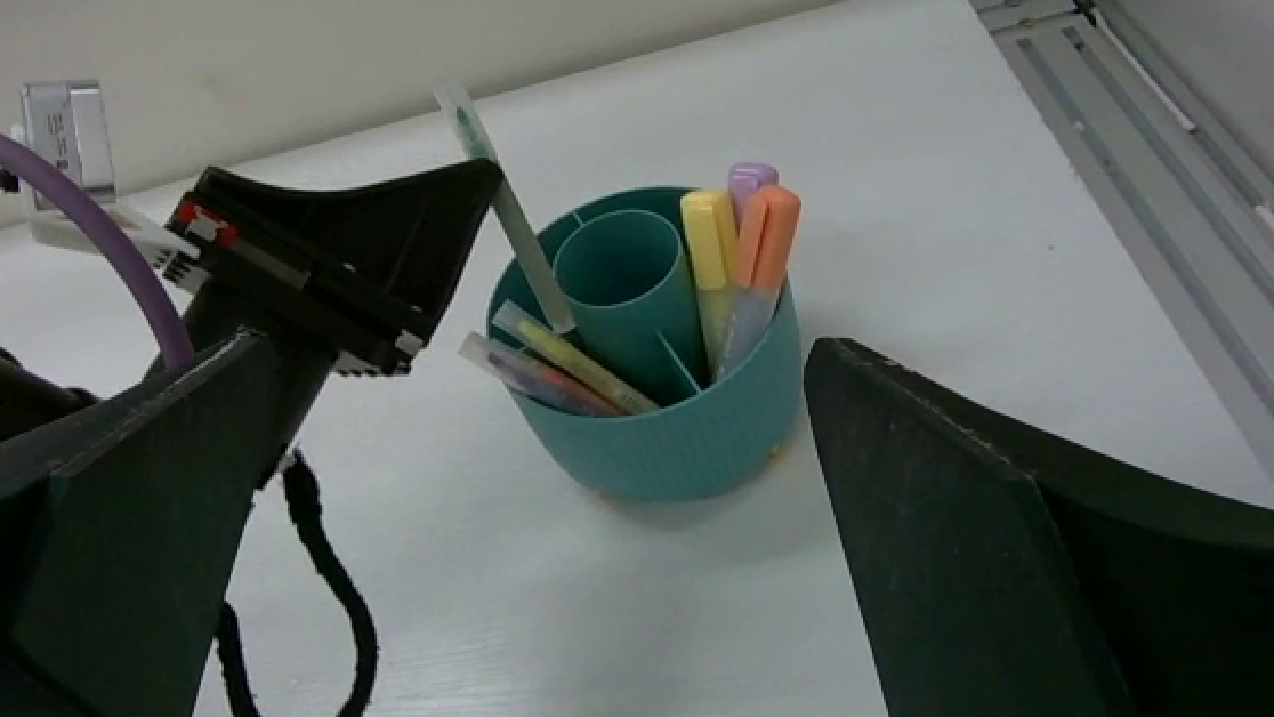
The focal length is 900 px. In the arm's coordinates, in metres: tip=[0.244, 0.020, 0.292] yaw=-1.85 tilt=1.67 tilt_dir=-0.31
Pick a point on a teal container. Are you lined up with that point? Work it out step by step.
Teal container: at (713, 437)
Spot straight below the gripper: below the picture
Gap right in the picture ≈ -0.001 m
Gap up in the picture ≈ 0.133 m
Picture right, in the arm's axes = (cos(yaw), sin(yaw)) = (cos(-1.85), sin(-1.85)) = (-0.276, -0.961)
Picture up, in the arm's axes = (-sin(yaw), cos(yaw)) = (0.961, -0.276)
Move = gap right · picture right + gap up · picture up = -0.001 · (-0.276, -0.961) + 0.133 · (0.961, -0.276) = (0.128, -0.036) m
Target = tip + move = (0.244, 0.020) + (0.128, -0.036) = (0.372, -0.016) m
Distance to move = √(0.128² + (-0.036)²) = 0.133 m
Lined up (within 0.02 m)? 0.133 ≥ 0.02, so no
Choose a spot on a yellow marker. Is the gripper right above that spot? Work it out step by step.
Yellow marker: at (708, 220)
Spot straight below the gripper: below the picture
Gap right in the picture ≈ 0.020 m
Gap up in the picture ≈ 0.203 m
Picture right, in the arm's axes = (cos(yaw), sin(yaw)) = (cos(-1.85), sin(-1.85)) = (-0.276, -0.961)
Picture up, in the arm's axes = (-sin(yaw), cos(yaw)) = (0.961, -0.276)
Move = gap right · picture right + gap up · picture up = 0.020 · (-0.276, -0.961) + 0.203 · (0.961, -0.276) = (0.190, -0.075) m
Target = tip + move = (0.244, 0.020) + (0.190, -0.075) = (0.434, -0.055) m
Distance to move = √(0.190² + (-0.075)²) = 0.204 m
Lined up (within 0.02 m)? 0.204 ≥ 0.02, so no
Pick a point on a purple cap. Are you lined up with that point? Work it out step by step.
Purple cap: at (750, 174)
Spot straight below the gripper: below the picture
Gap right in the picture ≈ 0.041 m
Gap up in the picture ≈ 0.226 m
Picture right, in the arm's axes = (cos(yaw), sin(yaw)) = (cos(-1.85), sin(-1.85)) = (-0.276, -0.961)
Picture up, in the arm's axes = (-sin(yaw), cos(yaw)) = (0.961, -0.276)
Move = gap right · picture right + gap up · picture up = 0.041 · (-0.276, -0.961) + 0.226 · (0.961, -0.276) = (0.206, -0.102) m
Target = tip + move = (0.244, 0.020) + (0.206, -0.102) = (0.450, -0.082) m
Distance to move = √(0.206² + (-0.102)²) = 0.230 m
Lined up (within 0.02 m)? 0.230 ≥ 0.02, so no
